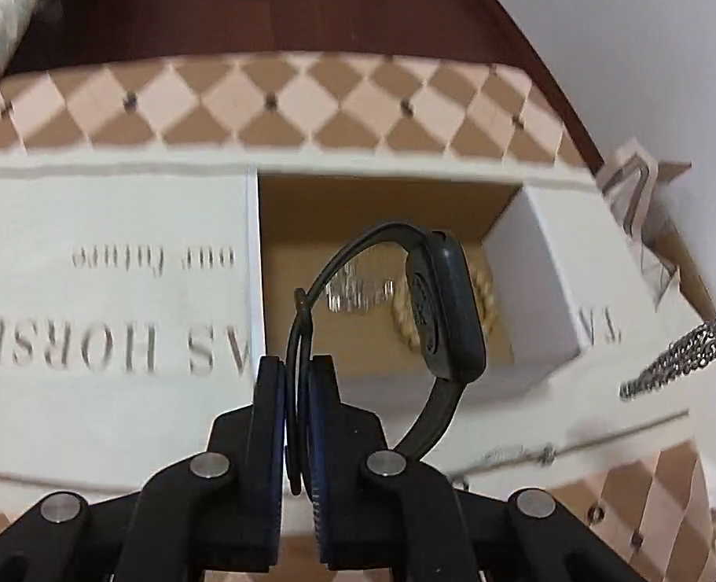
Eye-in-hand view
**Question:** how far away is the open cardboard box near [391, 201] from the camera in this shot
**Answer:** 29 cm

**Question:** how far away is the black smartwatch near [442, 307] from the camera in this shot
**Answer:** 11 cm

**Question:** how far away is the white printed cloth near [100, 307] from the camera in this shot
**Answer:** 27 cm

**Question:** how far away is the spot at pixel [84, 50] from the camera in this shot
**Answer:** 96 cm

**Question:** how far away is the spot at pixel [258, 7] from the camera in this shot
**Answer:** 116 cm

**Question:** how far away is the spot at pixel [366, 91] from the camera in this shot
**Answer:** 41 cm

